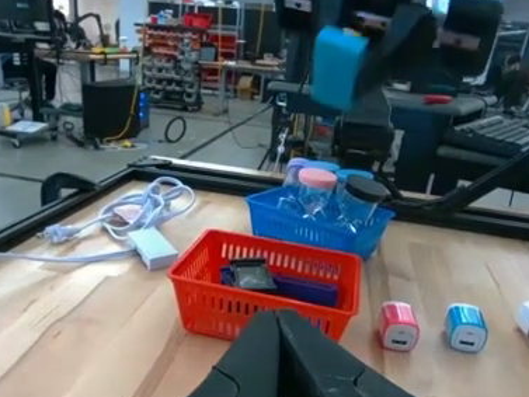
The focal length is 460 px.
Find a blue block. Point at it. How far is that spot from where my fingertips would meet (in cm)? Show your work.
Where the fingertips would meet: at (276, 327), depth: about 11.0 cm
Blue block: at (340, 48), depth: about 32.8 cm
Ahead = object depth - fingertip depth = 32.8 - 11.0 = 21.8 cm
Right of the fingertips: about 6.7 cm
Down from the fingertips: about -16.4 cm
Distance = sqrt(ahead^2 + right^2 + down^2) = sqrt(21.8^2 + 6.7^2 + (-16.4)^2) = 28.1 cm
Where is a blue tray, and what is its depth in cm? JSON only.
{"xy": [281, 225], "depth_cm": 53.5}
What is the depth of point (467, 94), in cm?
116.5
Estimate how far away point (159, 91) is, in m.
5.16
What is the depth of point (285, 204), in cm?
56.5
